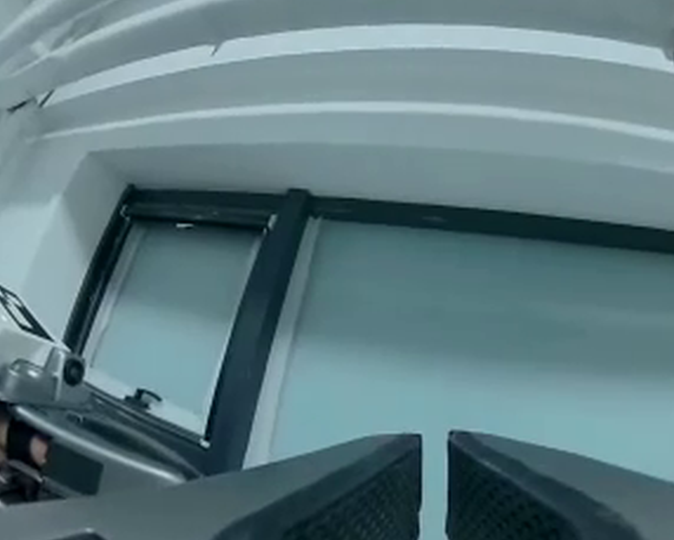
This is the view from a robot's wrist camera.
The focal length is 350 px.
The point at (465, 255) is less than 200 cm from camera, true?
Yes

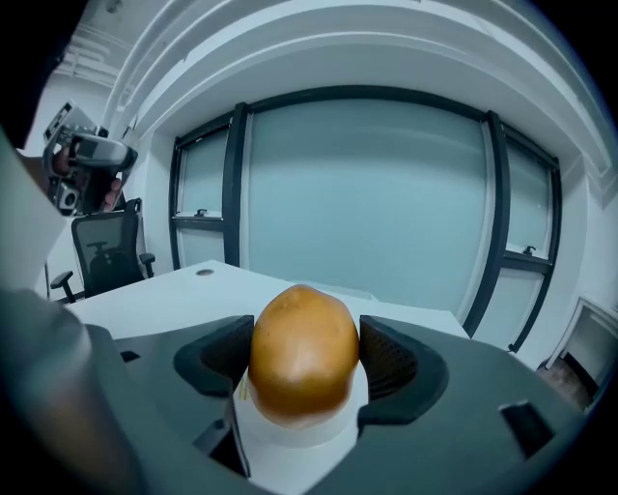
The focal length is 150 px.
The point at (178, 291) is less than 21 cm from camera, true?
No

